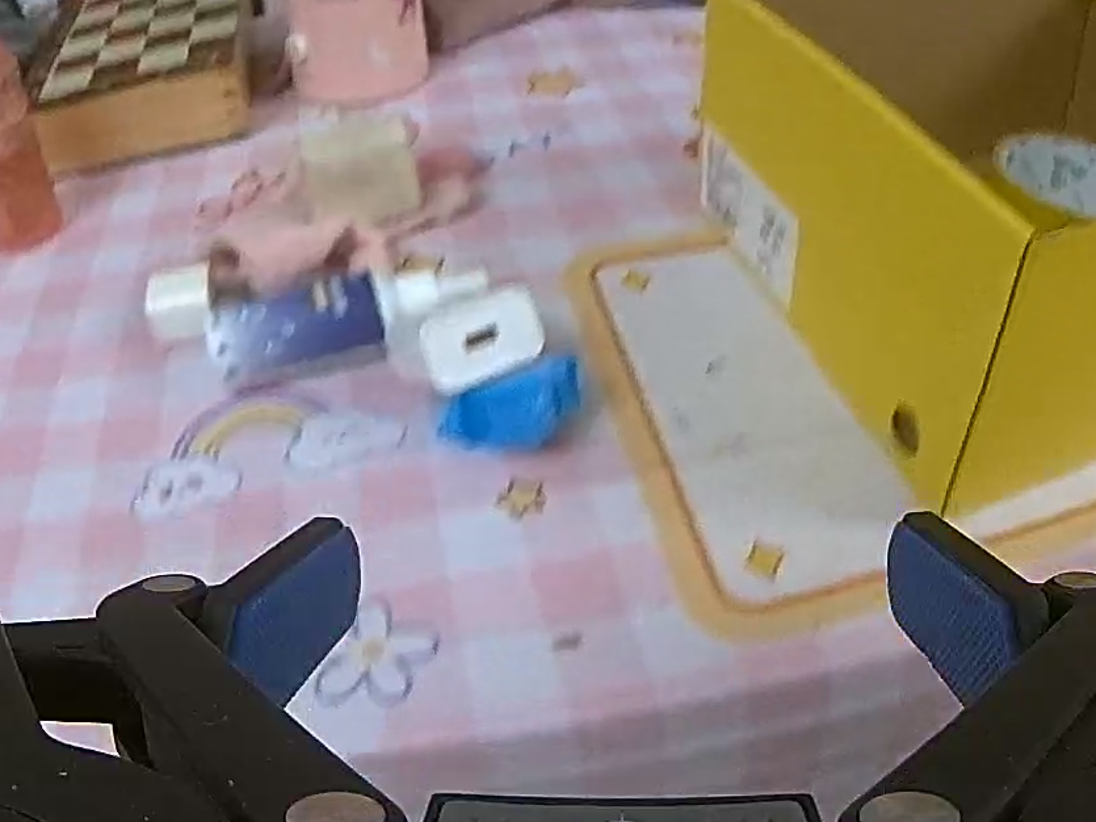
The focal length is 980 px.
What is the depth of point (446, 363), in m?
0.33
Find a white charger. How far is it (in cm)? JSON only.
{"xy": [481, 336], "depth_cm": 33.5}
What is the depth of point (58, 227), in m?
0.46
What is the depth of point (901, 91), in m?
0.47
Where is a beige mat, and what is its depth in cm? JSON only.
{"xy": [714, 426], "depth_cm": 35.8}
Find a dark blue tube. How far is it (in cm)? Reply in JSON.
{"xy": [294, 324], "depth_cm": 36.0}
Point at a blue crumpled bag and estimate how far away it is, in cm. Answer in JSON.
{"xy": [512, 411], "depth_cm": 33.3}
